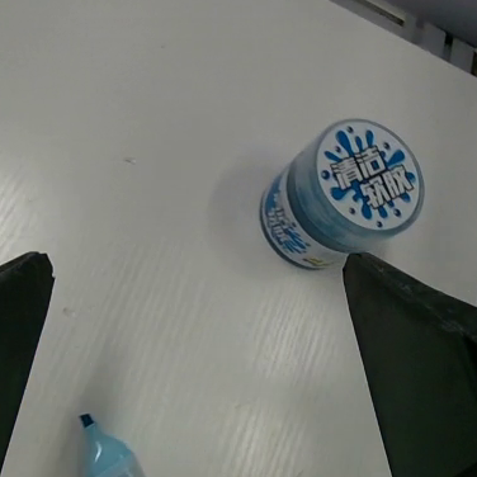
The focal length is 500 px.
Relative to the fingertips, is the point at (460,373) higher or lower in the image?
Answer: lower
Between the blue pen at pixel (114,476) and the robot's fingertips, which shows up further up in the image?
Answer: the robot's fingertips
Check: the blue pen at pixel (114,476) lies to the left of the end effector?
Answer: yes
